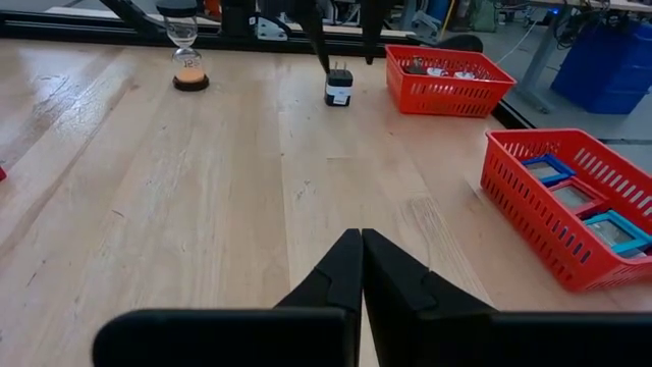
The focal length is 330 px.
Prompt: What's the depth of pixel <192, 247> in this frame?
Response: 24.5 centimetres

Prompt: Less than 20 centimetres between the lens and pixel <583, 207>?
Response: no

Prompt: In this picture, how far from the camera is pixel <425, 108>?
Response: 43.9 centimetres

